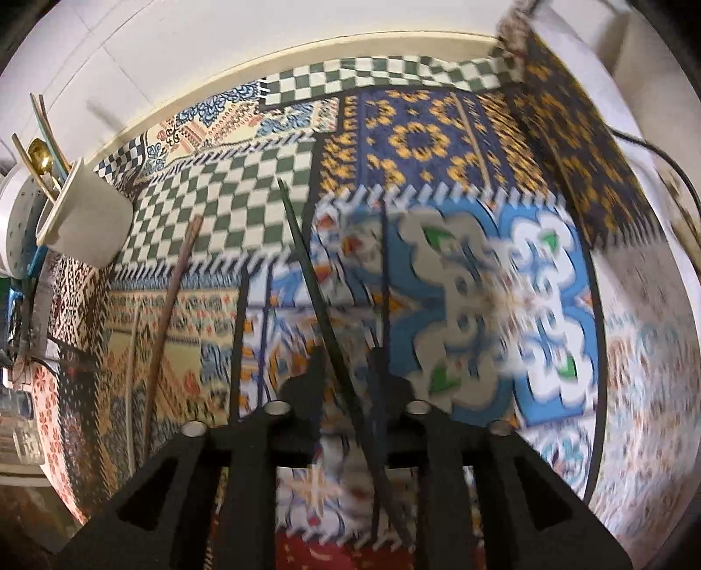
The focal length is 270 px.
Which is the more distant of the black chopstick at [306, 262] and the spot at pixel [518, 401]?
the black chopstick at [306, 262]
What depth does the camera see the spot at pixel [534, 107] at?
approximately 12.9 cm
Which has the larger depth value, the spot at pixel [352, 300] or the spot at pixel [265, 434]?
the spot at pixel [352, 300]
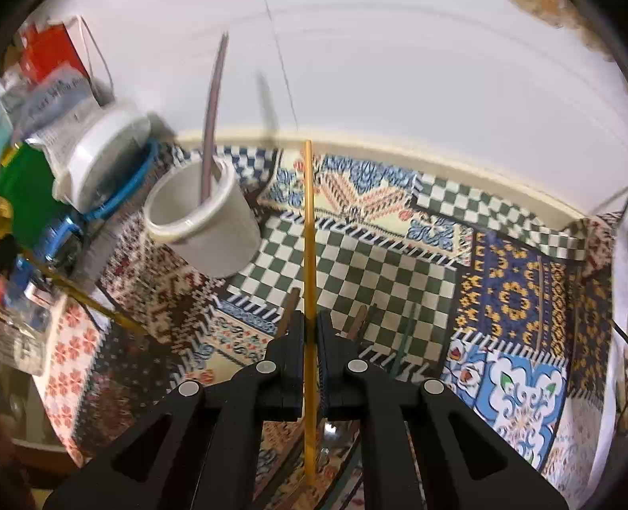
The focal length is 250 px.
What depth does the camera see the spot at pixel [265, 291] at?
approximately 24.2 cm
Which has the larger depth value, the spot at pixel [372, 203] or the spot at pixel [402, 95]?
the spot at pixel [372, 203]
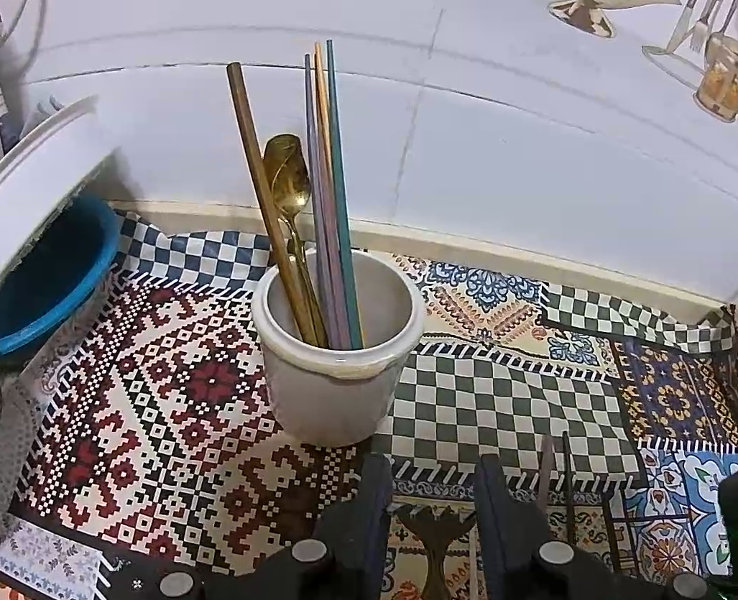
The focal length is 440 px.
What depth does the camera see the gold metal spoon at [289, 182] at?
approximately 24.0 cm
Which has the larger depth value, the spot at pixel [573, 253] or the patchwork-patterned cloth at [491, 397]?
the spot at pixel [573, 253]
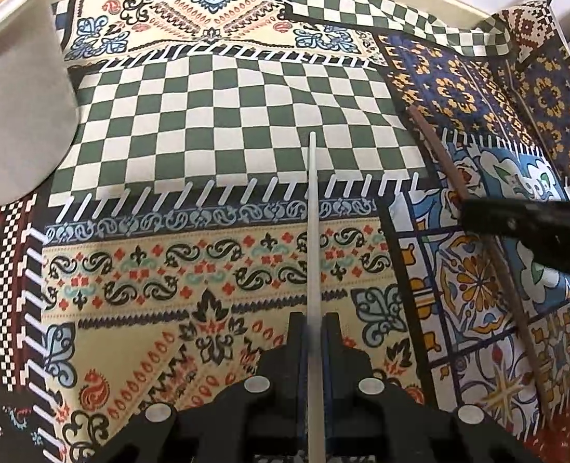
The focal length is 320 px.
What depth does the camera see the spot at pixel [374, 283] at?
approximately 14.2 cm
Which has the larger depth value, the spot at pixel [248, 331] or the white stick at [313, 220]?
the white stick at [313, 220]
